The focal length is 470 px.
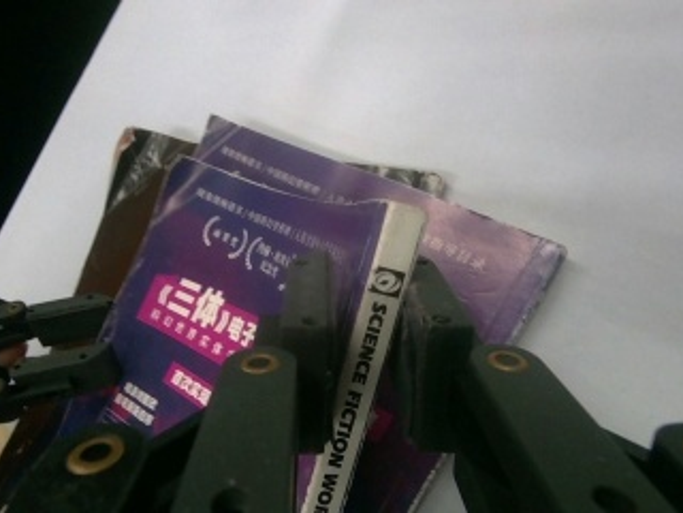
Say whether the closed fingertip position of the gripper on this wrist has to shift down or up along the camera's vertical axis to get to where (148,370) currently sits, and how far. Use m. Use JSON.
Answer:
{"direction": "down", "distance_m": 0.044}

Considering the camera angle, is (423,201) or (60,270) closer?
(423,201)

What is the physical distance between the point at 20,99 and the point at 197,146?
3.476 ft

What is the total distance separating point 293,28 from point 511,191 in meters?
0.172

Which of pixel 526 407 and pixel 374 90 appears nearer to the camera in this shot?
pixel 526 407

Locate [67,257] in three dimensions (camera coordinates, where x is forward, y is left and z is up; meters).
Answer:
(0.322, 0.197, -0.001)

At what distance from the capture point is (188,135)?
28.8cm

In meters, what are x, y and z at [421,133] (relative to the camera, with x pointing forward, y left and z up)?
(0.192, -0.033, 0.050)

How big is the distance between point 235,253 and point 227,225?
0.051ft

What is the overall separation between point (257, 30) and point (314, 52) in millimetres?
62

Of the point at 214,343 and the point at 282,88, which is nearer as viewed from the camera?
the point at 214,343

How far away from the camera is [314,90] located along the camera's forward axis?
237mm

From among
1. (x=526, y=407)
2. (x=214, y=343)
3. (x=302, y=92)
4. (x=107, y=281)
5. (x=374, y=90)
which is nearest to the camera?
(x=526, y=407)

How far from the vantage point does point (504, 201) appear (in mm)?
164

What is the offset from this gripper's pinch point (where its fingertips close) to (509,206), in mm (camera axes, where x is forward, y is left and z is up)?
(49, -55, 24)

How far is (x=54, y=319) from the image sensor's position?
0.710 ft

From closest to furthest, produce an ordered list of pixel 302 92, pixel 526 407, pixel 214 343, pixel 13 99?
pixel 526 407, pixel 214 343, pixel 302 92, pixel 13 99

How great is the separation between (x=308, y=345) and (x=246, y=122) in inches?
8.27

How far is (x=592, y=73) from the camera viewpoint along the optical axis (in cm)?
16.2

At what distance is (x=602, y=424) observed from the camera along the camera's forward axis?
128 mm

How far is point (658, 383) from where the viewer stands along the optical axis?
125mm

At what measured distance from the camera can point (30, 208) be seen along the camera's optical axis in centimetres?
38.7

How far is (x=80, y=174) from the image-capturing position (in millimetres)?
355

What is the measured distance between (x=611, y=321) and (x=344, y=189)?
0.102 metres

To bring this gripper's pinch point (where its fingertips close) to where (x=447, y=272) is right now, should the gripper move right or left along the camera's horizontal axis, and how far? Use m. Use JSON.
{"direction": "right", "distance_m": 0.031}

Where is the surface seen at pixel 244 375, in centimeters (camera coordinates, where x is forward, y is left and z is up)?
(6.6, 1.4, -1.7)

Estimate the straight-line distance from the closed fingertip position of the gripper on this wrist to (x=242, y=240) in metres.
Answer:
0.096
